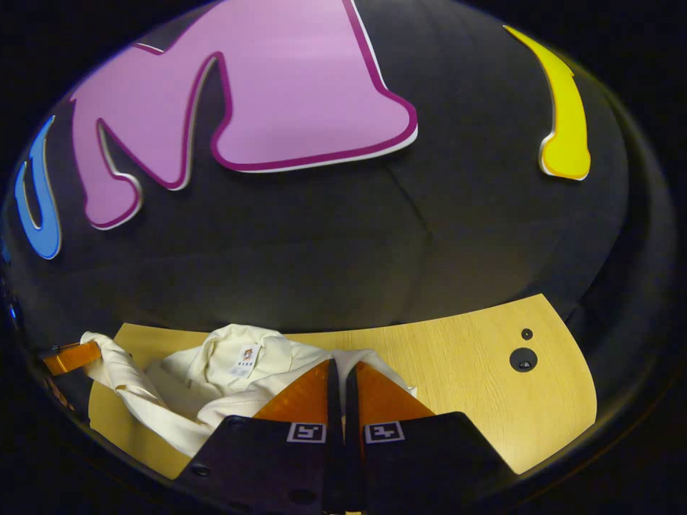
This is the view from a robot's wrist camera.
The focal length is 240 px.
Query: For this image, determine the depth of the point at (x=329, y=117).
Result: 0.129 meters
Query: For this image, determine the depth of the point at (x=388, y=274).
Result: 0.260 meters
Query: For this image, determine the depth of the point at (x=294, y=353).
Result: 0.314 meters
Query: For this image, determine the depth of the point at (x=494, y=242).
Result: 0.241 meters
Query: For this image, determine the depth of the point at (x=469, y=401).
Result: 0.225 meters
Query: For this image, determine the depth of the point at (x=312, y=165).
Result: 0.151 meters
